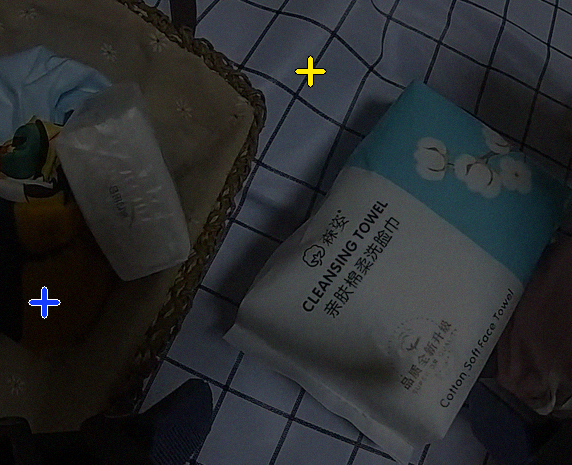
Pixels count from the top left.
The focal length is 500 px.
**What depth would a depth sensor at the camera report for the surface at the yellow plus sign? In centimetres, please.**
about 24.3 cm

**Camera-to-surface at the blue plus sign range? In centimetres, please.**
about 17.0 cm

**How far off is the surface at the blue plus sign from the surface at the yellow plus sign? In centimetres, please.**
about 16.5 cm

